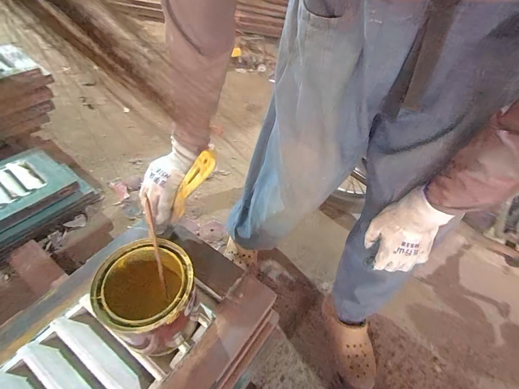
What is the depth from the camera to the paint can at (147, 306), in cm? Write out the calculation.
Edge pixels: (147, 238), (147, 355)
True size parallel to the image plane ≈ 15.5 cm
Size in the image = 355 − 238 = 117 px
Focal length ≈ 290 px
Depth = focal length × true size ÷ size in the image = 290 × 15.5 ÷ 117 = 38.4 cm
